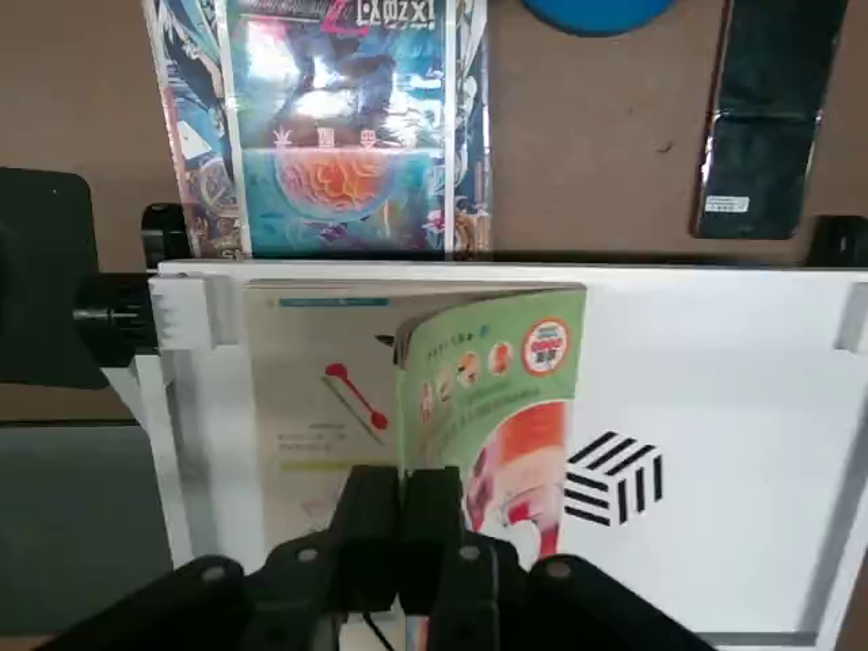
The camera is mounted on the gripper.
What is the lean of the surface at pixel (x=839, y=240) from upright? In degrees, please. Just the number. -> 3
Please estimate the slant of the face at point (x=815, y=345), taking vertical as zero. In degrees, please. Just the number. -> 90
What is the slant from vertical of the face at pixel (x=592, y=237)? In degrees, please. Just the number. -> 90
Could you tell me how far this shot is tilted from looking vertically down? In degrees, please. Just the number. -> 17
